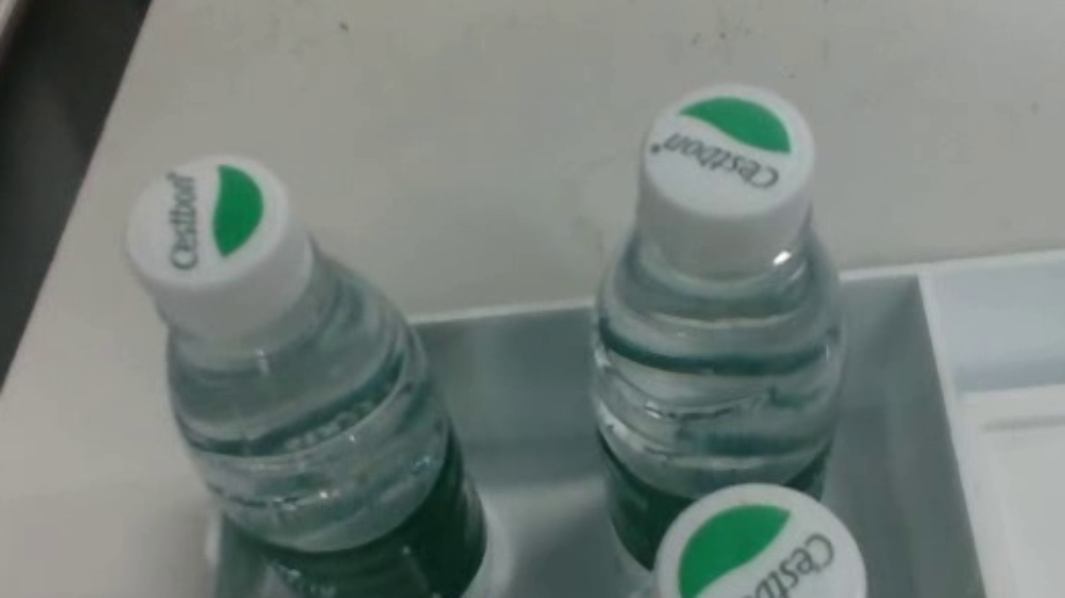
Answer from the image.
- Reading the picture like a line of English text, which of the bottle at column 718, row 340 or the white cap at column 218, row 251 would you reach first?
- The white cap
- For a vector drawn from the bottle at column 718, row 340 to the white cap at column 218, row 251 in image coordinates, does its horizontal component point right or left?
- Left
